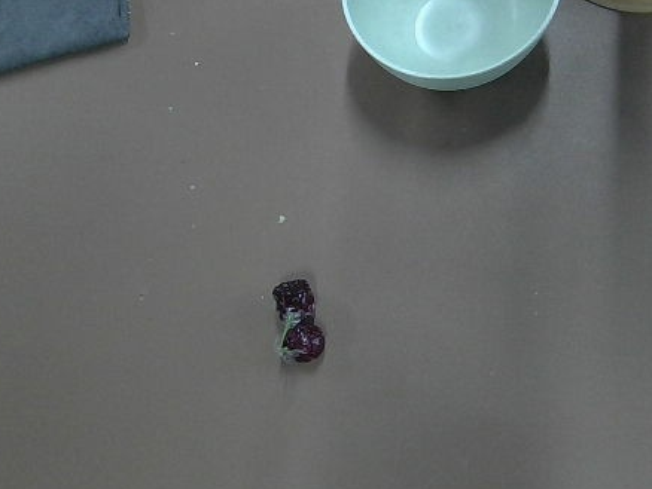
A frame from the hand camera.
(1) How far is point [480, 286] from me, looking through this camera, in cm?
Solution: 41.5cm
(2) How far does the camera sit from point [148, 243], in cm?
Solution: 47.9cm
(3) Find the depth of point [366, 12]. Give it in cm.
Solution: 43.2cm
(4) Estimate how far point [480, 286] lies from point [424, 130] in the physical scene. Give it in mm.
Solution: 110mm
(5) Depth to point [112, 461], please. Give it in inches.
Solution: 17.7in
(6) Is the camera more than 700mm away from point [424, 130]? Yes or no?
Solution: No
